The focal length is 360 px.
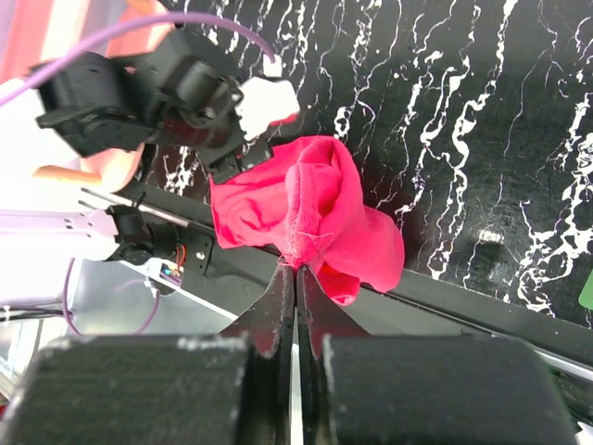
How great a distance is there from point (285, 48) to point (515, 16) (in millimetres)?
328

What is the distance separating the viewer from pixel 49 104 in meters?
0.307

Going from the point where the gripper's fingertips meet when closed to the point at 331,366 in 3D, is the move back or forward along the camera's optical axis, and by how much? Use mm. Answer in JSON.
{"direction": "back", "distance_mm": 116}

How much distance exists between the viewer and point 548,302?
0.414 m

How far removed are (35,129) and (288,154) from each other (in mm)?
337

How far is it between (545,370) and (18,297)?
97.2 cm

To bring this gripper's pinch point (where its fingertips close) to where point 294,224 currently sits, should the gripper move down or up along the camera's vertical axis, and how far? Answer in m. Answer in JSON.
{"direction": "up", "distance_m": 0.020}

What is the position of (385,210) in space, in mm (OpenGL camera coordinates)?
(119, 22, -502)

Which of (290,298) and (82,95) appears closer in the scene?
(290,298)

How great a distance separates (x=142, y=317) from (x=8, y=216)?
34.0 centimetres

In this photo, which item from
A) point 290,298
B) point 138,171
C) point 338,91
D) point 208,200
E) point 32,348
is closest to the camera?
point 290,298

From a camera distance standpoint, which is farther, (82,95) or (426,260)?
(426,260)

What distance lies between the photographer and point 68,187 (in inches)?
31.38

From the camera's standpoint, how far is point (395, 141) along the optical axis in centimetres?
50.4

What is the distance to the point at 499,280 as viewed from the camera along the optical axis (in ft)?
1.435

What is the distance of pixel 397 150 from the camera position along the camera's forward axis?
1.644 feet

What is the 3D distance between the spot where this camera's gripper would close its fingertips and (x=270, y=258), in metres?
0.437

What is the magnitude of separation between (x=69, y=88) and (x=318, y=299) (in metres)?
0.320

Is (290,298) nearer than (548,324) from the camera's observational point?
Yes

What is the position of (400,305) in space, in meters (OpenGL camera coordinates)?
(0.135, -0.106, -0.487)

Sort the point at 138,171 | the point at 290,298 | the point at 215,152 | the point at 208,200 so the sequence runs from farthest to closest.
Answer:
the point at 138,171, the point at 208,200, the point at 215,152, the point at 290,298

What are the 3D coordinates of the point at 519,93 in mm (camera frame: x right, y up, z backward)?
(267, 163, -438)

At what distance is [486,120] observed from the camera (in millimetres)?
453

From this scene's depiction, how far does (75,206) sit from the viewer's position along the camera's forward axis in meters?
0.822

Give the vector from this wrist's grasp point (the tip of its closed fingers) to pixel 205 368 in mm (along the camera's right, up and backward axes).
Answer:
(-7, 7, 117)

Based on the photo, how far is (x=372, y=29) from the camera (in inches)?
20.74

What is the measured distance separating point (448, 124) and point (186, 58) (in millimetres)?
333
